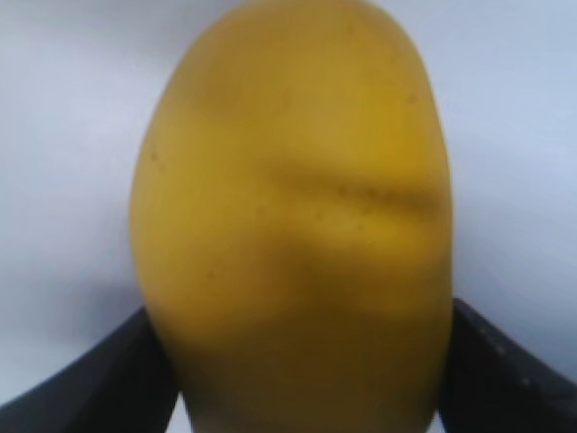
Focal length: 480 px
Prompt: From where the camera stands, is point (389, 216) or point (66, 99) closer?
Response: point (389, 216)

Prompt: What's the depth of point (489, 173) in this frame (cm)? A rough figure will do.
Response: approx. 14 cm

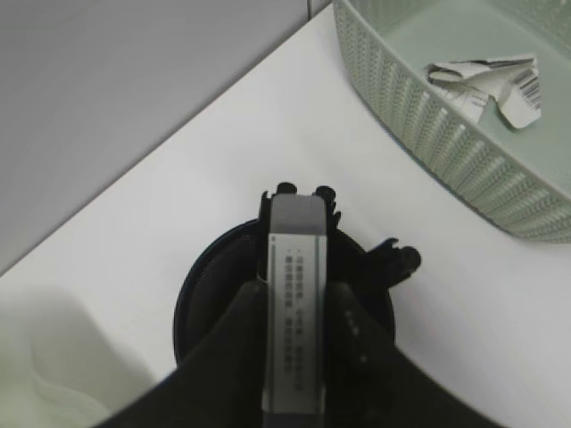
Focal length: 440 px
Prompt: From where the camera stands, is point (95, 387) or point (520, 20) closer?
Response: point (95, 387)

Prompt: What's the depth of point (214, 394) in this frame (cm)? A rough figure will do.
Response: approx. 7 cm

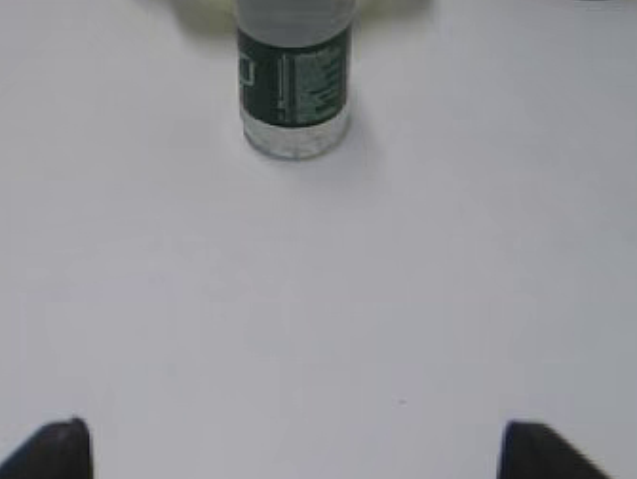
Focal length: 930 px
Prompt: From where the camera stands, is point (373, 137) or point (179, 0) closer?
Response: point (373, 137)

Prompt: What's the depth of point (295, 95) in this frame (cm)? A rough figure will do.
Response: approx. 47 cm

